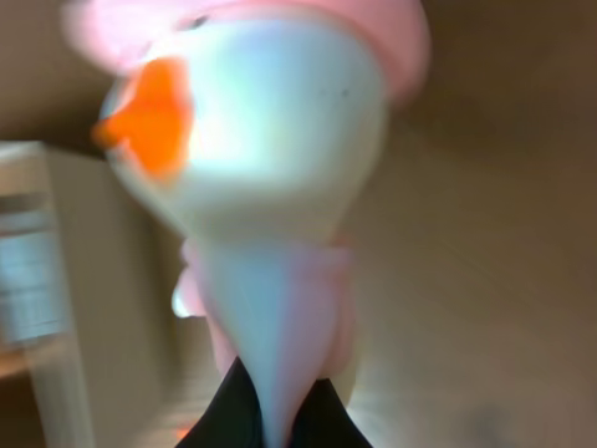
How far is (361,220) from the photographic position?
28.7cm

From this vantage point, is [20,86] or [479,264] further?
[20,86]

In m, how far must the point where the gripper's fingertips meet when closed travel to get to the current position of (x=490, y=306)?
0.221

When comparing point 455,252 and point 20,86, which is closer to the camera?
point 455,252

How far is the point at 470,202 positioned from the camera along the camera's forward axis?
0.276m

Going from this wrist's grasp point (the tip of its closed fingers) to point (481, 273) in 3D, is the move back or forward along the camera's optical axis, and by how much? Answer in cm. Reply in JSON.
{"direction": "forward", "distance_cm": 17.9}

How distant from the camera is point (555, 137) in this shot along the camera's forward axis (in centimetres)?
26.9

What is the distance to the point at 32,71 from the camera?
336 mm

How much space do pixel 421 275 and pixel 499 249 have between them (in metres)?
0.052

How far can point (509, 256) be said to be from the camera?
0.889ft

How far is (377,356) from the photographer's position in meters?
0.282

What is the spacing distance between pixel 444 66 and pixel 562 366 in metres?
0.209

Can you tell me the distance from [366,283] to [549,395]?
132mm

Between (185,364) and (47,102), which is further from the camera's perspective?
(47,102)

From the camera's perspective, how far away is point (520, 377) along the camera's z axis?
0.267 meters

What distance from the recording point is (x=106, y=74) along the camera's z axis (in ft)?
1.065

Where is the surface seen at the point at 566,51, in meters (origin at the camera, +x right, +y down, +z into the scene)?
(0.173, -0.112, 0.270)

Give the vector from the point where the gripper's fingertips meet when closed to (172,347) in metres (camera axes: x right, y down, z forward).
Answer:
(-0.090, 0.060, 0.207)

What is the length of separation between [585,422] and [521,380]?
0.042 meters

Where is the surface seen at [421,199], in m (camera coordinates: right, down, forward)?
(0.083, -0.017, 0.281)

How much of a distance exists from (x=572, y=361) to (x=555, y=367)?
0.035 ft

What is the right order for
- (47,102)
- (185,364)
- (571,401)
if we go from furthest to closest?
(47,102), (185,364), (571,401)

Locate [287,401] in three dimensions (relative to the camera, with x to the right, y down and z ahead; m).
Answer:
(-0.002, 0.031, 0.070)

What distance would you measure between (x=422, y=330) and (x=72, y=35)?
14.40 inches

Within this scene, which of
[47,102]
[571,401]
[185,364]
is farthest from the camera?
[47,102]

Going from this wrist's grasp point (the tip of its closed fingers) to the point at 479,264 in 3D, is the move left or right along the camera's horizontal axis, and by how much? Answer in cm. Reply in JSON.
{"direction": "right", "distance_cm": 12.5}

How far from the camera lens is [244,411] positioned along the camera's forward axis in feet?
0.218
